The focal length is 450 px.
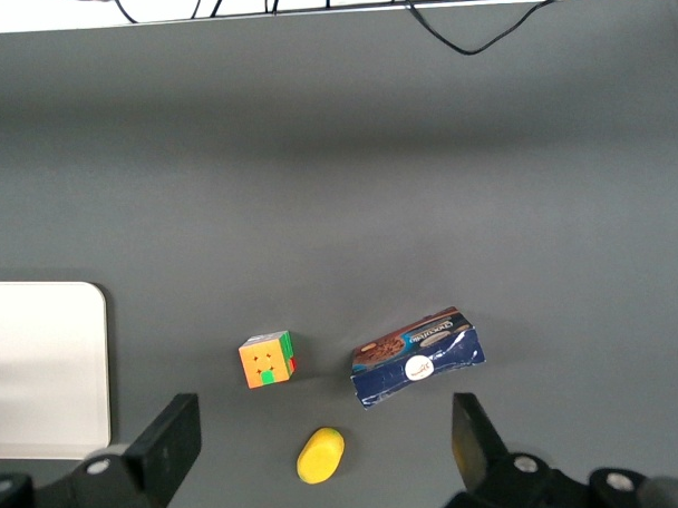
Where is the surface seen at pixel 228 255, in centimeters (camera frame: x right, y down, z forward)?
(-15.6, 0.2, 62.9)

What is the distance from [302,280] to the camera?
626 millimetres

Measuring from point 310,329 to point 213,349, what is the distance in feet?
0.464

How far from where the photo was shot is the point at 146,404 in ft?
2.147

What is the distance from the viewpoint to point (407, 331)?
1.941ft

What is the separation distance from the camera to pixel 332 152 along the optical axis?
616 millimetres

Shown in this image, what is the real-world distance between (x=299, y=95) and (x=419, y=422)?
1.613 feet

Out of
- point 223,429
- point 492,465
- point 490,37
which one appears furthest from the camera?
point 223,429

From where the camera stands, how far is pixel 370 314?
2.050 feet

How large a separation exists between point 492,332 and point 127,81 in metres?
0.619

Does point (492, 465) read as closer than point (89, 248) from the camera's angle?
Yes

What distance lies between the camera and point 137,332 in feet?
2.111

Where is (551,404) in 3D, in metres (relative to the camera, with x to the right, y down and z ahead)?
(0.298, 0.212, 0.620)

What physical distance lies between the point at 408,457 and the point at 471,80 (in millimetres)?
535

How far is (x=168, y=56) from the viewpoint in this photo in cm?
62.2

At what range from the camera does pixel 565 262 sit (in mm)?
610

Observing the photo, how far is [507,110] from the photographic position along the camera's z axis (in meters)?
0.604

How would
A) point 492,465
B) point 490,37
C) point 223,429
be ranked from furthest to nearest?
point 223,429, point 490,37, point 492,465

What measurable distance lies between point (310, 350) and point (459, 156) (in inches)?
13.53

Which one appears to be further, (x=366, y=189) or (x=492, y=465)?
(x=366, y=189)

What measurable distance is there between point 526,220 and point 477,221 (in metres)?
0.067

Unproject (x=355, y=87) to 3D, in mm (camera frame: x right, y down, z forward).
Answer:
(23, -232, 611)
